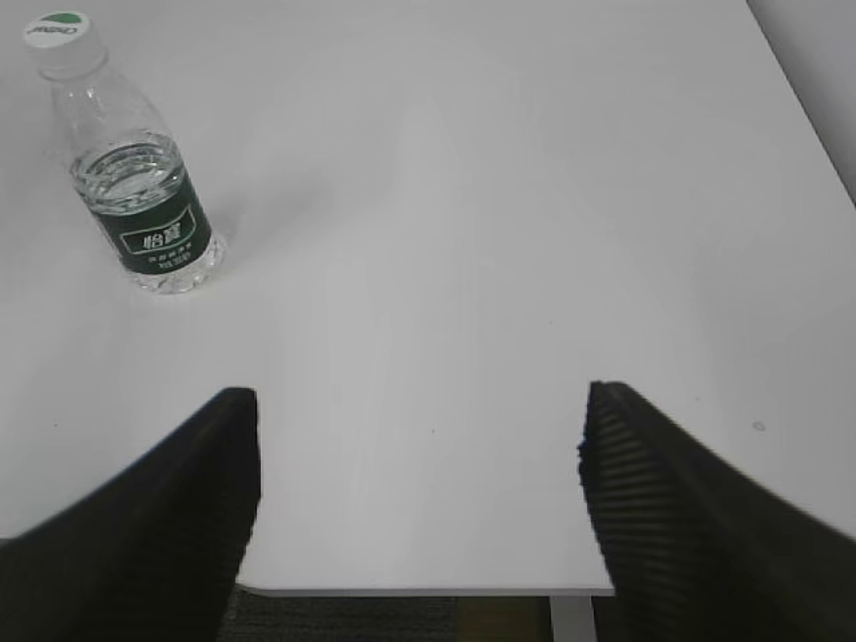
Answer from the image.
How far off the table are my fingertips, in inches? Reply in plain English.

The drop is 8.9 inches.

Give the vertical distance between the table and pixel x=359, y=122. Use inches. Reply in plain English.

Its height is 0.0 inches.

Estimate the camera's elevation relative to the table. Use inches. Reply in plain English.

The camera is at 13.3 inches.

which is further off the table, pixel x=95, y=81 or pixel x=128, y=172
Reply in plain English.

It's pixel x=95, y=81.

